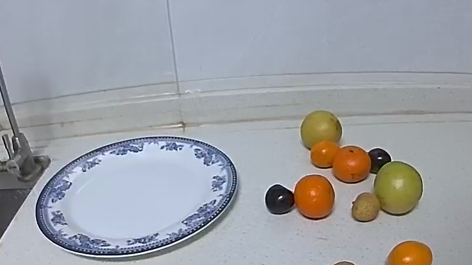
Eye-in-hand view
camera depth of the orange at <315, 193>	0.344 m
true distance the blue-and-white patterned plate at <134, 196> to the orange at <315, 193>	0.188 m
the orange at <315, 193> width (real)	0.037 m
